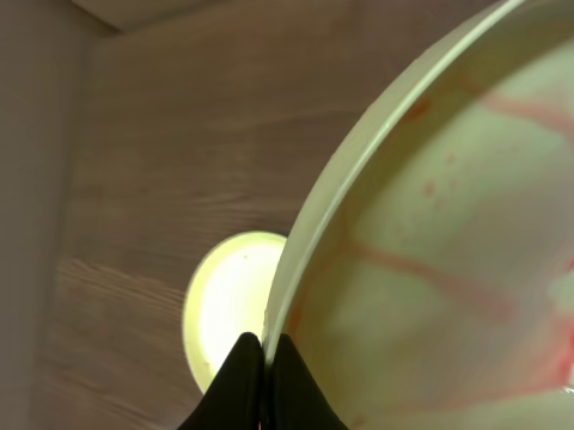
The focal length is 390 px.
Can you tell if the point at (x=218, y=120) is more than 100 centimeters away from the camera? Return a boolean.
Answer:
False
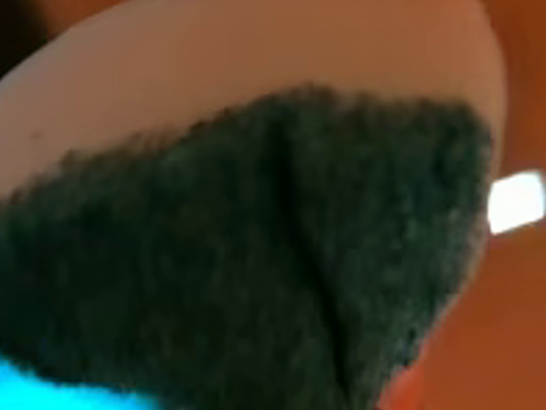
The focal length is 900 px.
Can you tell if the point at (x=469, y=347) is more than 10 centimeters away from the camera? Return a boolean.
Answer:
True
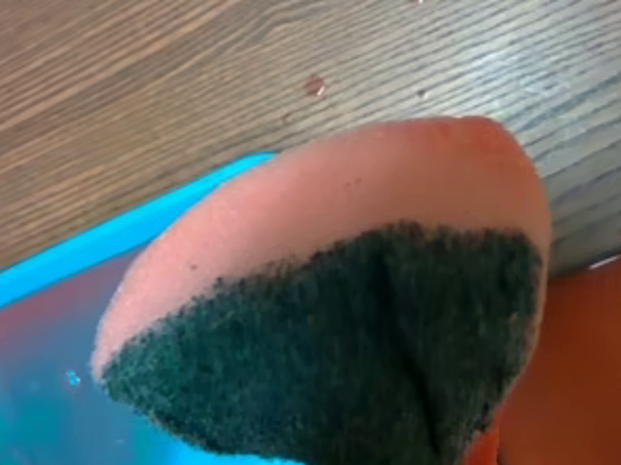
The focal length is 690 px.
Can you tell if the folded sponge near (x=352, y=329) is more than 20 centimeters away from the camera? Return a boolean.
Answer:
False
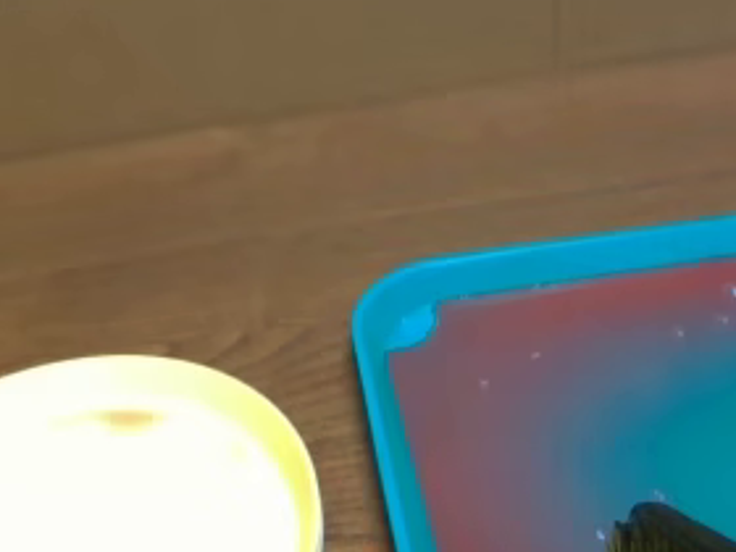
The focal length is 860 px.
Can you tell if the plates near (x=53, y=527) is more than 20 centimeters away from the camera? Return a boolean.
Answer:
True
